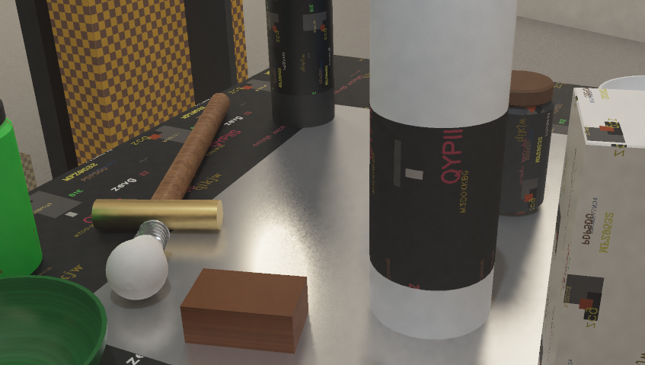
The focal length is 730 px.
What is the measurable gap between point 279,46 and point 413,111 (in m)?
0.42

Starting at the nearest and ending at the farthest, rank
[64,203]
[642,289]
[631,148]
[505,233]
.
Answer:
1. [631,148]
2. [642,289]
3. [505,233]
4. [64,203]

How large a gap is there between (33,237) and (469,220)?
1.125 feet

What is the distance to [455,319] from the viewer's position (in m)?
0.49

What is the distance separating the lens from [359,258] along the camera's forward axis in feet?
1.95

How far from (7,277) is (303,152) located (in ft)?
1.20

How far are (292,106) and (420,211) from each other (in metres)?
0.41

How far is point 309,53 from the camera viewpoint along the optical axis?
81.8cm

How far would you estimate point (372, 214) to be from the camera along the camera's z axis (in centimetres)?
49.2

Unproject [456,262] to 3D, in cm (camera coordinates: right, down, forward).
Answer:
(8.7, 5.2, 47.2)

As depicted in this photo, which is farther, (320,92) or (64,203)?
(320,92)

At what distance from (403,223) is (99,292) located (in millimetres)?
249

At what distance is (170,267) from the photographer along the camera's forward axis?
590 mm

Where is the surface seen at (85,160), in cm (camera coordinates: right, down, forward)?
(-76.0, -7.1, 234.1)

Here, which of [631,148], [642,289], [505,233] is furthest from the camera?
[505,233]

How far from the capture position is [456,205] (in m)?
0.45

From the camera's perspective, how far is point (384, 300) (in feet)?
1.66

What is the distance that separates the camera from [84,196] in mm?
711

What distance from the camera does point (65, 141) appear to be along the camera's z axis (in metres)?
2.38

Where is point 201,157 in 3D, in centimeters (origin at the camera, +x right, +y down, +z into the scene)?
(-12.5, -2.6, 75.2)

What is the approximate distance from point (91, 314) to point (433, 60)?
0.898 feet

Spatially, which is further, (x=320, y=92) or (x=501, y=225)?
(x=320, y=92)

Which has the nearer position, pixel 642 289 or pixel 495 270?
pixel 642 289
